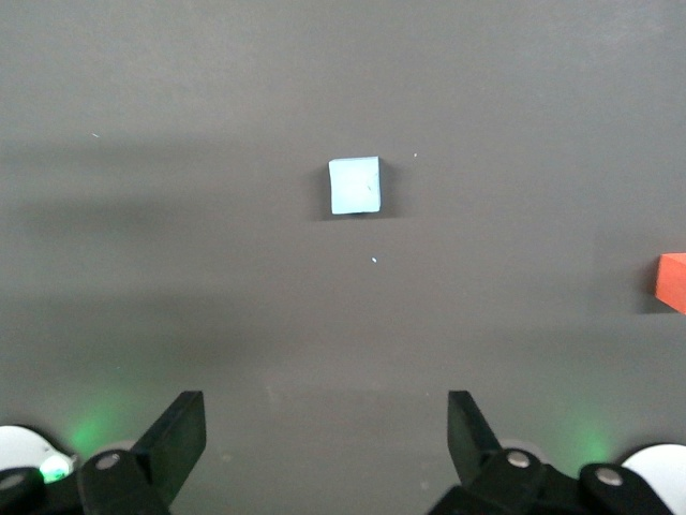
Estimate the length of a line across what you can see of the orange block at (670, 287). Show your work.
True size ≈ 6.8 cm
Opposite edges: (670, 253), (670, 306)
Size in pixels = 306 − 253 = 53 px
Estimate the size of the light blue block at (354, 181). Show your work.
True size ≈ 6.3 cm
Opposite edges: (353, 157), (357, 212)
Size in pixels = √((357 − 353)² + (212 − 157)²) = 55 px
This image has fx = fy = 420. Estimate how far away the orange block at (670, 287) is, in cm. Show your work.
Depth = focal length × true size ÷ size in pixels = 420 × 6.8 ÷ 53 = 53.9 cm
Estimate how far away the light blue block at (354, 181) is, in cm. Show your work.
Depth = focal length × true size ÷ size in pixels = 420 × 6.3 ÷ 55 = 48.1 cm
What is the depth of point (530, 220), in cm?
54.4
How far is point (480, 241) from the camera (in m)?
0.557
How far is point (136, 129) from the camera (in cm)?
54.4
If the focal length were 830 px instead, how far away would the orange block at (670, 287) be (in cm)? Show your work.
Depth = focal length × true size ÷ size in pixels = 830 × 6.8 ÷ 53 = 106.5 cm
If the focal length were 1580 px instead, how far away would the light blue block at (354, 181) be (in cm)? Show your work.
Depth = focal length × true size ÷ size in pixels = 1580 × 6.3 ÷ 55 = 181.0 cm
